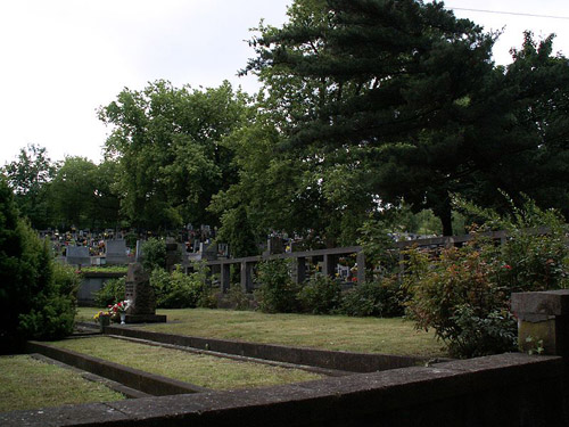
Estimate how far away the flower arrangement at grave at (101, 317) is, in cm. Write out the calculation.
Endpoints: (93, 316), (112, 316)
Real size: about 39.0 cm
Size in the image = 112 - 93 = 19 px
Focal length: about 550 px
Distance = focal length * real size / size in the image = 550 * 39.0 / 19 = 1128.9 cm
